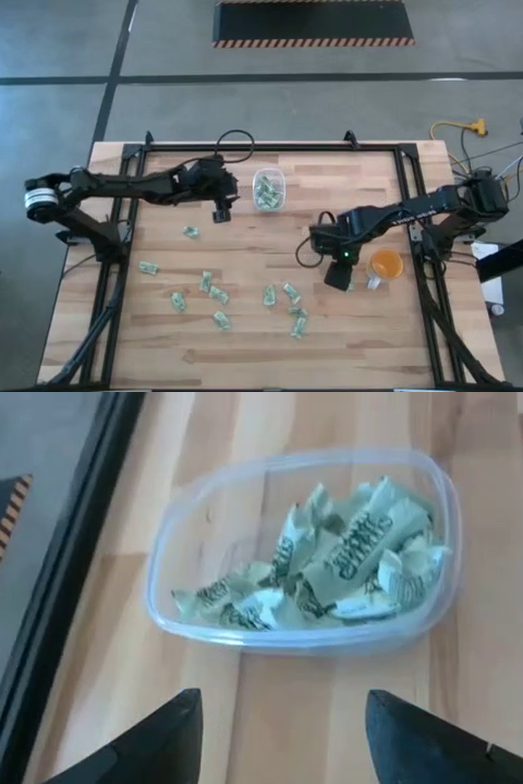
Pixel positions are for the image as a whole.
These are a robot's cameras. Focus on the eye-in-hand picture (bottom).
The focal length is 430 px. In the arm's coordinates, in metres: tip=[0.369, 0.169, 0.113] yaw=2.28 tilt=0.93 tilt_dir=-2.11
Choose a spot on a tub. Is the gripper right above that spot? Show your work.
Tub: at (302, 635)
Where the gripper would land: (358, 779)
Error right in the picture ≈ -0.007 m
Error up in the picture ≈ 0.050 m
Picture right, in the arm's axes = (cos(yaw), sin(yaw)) = (cos(2.28), sin(2.28)) = (-0.651, 0.759)
Picture up, in the arm's axes = (-sin(yaw), cos(yaw)) = (-0.759, -0.651)
Move = error right × picture right + error up × picture up = -0.007 × (-0.651, 0.759) + 0.050 × (-0.759, -0.651) = (-0.033, -0.038) m
Goal = tip + move = (0.369, 0.169) + (-0.033, -0.038) = (0.336, 0.131) m
Distance to move = √((-0.033)² + (-0.038)²) = 0.050 m
Lined up (within 0.02 m)? 0.050 ≥ 0.02, so no
